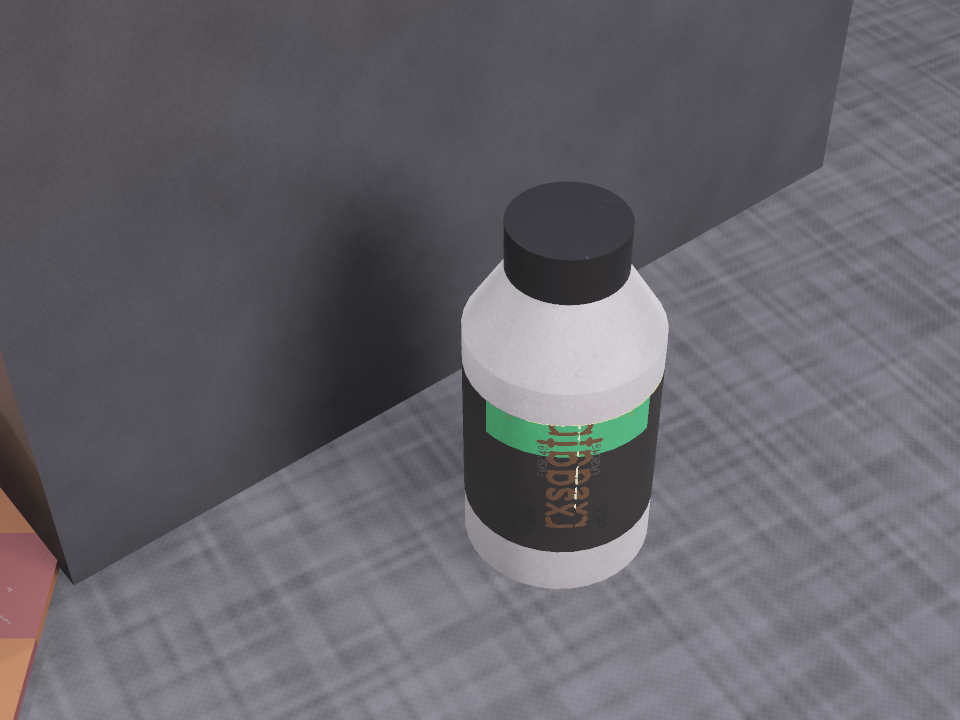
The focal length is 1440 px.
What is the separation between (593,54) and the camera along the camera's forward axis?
0.405 metres

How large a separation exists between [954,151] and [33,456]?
349mm

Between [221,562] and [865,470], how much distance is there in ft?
0.598

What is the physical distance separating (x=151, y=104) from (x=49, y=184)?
28 mm

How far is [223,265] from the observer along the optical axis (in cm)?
35.6

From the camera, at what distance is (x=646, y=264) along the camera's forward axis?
0.480m

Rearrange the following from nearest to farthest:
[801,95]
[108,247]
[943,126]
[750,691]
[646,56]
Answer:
[108,247], [750,691], [646,56], [801,95], [943,126]

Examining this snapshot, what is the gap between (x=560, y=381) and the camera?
1.087 feet

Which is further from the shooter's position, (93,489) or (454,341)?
(454,341)

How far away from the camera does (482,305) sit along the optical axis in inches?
13.49

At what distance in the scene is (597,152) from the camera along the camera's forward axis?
0.430 metres

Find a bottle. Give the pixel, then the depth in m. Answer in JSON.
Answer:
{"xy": [562, 392], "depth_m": 0.332}

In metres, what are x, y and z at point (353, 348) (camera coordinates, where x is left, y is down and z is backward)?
(0.036, -0.003, -0.405)

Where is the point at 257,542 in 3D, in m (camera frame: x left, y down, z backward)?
(0.061, 0.050, -0.392)

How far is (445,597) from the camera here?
0.378 metres

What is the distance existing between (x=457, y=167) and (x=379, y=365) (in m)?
0.063

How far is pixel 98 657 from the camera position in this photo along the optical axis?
14.35 inches
